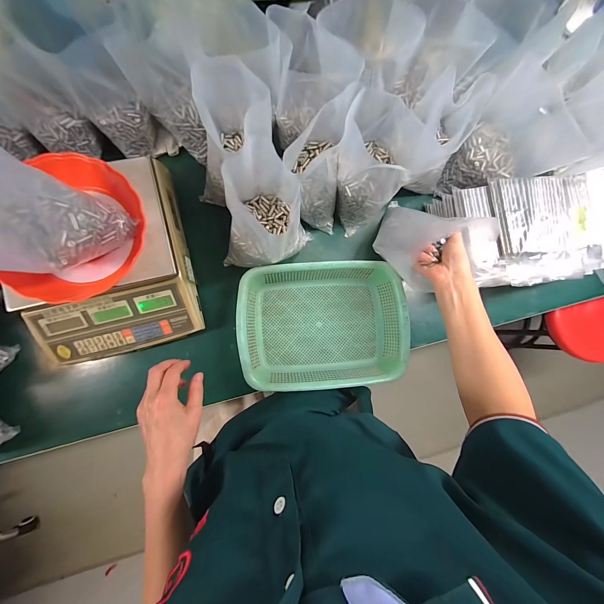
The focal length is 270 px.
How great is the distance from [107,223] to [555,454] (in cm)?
57.1

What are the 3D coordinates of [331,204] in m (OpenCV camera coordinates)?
(0.057, -0.187, 0.524)

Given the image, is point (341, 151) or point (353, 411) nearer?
point (353, 411)

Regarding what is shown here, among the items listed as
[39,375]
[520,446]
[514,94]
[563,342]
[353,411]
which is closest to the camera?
[520,446]

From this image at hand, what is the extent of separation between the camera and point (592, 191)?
656mm

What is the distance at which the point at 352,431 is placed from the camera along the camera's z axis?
12.69 inches

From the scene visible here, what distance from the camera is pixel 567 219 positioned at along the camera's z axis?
18.92 inches

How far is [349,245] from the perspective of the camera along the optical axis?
1.946ft

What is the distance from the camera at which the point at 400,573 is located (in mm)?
151

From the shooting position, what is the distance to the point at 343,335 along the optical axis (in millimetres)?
572

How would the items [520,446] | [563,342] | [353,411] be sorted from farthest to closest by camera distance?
[563,342], [353,411], [520,446]

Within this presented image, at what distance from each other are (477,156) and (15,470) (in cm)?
182.7

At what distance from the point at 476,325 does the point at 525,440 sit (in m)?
0.159

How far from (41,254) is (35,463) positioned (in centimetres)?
128.9

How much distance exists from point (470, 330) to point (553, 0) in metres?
0.779

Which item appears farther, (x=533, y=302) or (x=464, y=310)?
(x=533, y=302)

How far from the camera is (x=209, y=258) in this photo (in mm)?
656

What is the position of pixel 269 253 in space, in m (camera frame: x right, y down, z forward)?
(-0.056, -0.082, 0.465)

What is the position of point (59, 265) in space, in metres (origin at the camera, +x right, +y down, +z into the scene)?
(-0.316, -0.047, 0.358)

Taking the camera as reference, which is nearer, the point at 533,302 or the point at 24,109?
the point at 24,109

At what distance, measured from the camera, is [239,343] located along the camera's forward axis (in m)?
0.470

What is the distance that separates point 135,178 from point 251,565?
51.1cm

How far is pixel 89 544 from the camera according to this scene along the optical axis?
1168 mm
